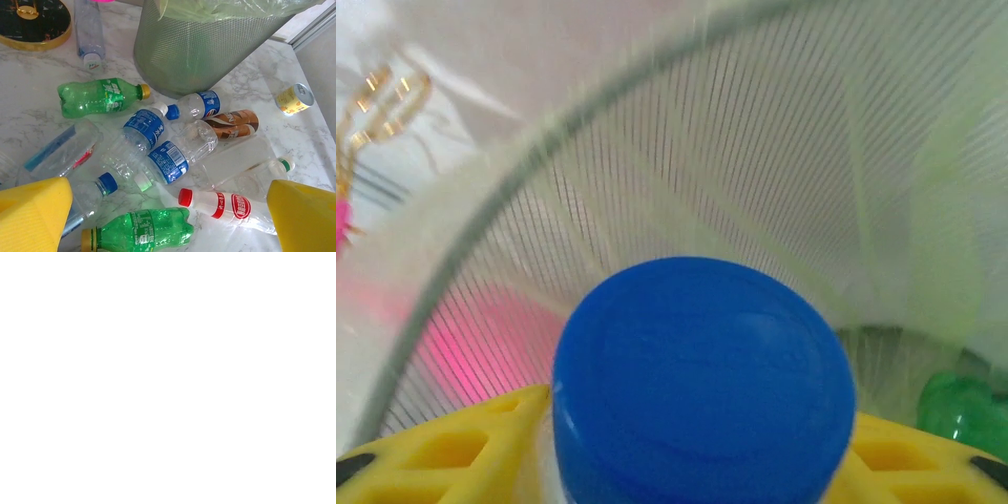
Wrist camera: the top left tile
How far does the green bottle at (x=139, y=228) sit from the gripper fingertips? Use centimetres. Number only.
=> 22.2
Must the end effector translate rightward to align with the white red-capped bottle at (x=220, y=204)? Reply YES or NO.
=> YES
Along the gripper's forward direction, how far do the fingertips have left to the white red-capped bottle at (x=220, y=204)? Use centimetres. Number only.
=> 17.7
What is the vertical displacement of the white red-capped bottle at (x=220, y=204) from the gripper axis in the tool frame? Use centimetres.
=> down by 22.4
